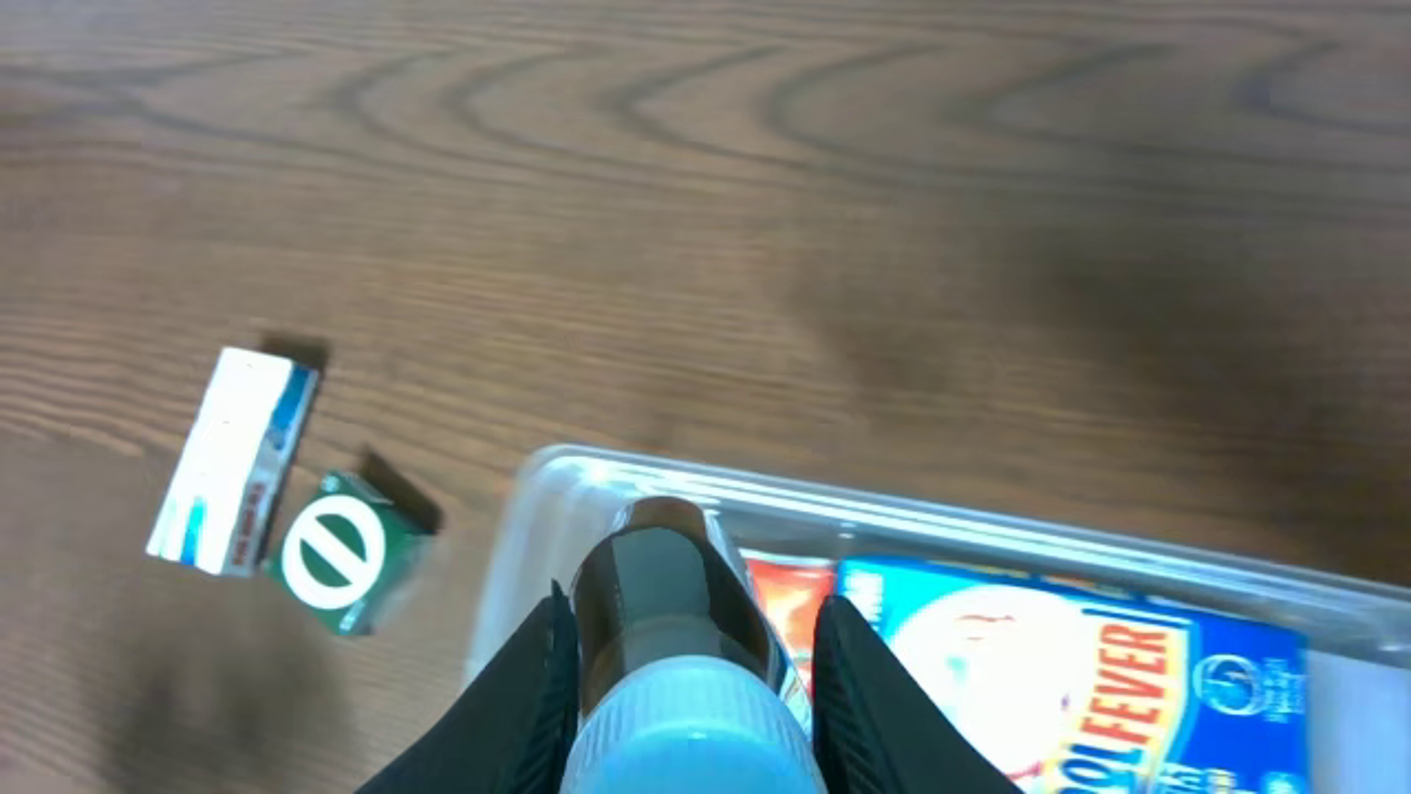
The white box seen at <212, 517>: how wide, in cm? 5.4 cm
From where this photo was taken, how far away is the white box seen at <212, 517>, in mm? 381 mm
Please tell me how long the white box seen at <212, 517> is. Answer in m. 0.119 m
